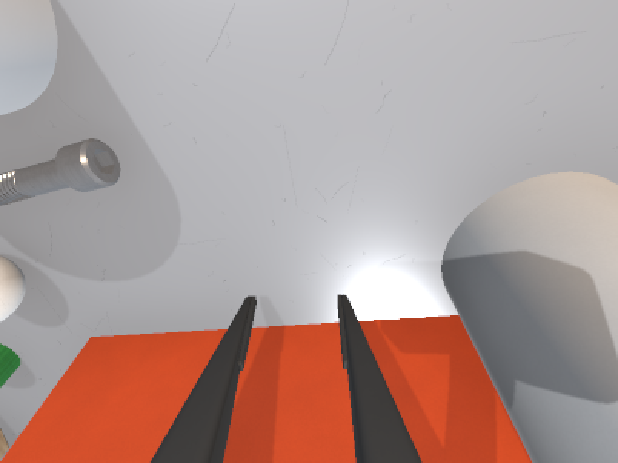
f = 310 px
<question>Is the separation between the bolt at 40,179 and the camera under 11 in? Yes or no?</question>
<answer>yes</answer>
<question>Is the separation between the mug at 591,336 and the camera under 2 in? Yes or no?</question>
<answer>no</answer>
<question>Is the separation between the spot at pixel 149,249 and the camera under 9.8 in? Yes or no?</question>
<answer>yes</answer>
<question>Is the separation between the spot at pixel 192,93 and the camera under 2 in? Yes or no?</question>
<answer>no</answer>
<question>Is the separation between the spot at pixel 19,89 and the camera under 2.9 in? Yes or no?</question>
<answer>no</answer>
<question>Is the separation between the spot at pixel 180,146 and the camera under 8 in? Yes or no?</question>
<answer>yes</answer>
